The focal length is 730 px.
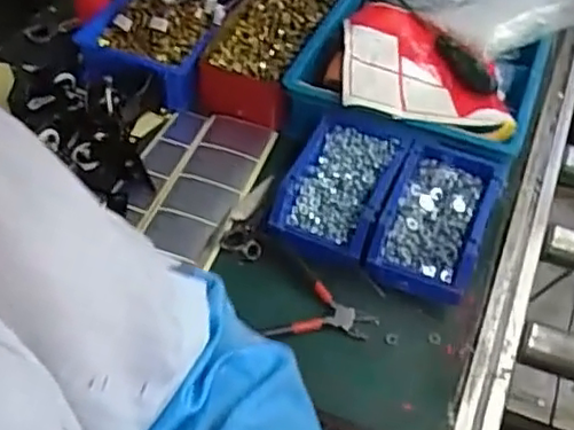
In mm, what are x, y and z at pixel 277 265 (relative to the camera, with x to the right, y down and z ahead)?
(-9, 52, 750)

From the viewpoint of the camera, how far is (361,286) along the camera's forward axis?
2.388 ft

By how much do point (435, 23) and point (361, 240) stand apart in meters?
0.374

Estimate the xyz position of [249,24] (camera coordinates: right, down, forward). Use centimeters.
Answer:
(-4.9, -24.8, 95.0)

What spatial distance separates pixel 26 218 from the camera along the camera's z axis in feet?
0.743

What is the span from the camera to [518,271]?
0.801 metres

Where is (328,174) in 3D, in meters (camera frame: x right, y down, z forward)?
(0.045, -0.043, 0.785)

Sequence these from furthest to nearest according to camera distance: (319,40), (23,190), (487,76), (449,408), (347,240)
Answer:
(319,40) → (487,76) → (347,240) → (449,408) → (23,190)

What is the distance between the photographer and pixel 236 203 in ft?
2.668

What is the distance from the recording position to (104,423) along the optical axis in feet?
0.913

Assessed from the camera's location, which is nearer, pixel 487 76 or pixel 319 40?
pixel 487 76

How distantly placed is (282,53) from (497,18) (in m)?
0.281

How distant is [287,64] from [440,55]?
195mm

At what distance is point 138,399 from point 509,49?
0.747 m

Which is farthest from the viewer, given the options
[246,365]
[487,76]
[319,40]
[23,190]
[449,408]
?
[319,40]

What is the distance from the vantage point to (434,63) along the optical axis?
34.69 inches

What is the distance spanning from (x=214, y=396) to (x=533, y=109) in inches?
25.40

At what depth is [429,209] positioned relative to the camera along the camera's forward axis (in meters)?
0.753

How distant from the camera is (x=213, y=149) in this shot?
859mm

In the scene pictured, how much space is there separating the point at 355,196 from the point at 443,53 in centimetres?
24.1

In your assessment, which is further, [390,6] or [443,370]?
[390,6]

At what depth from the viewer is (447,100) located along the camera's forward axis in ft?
2.751
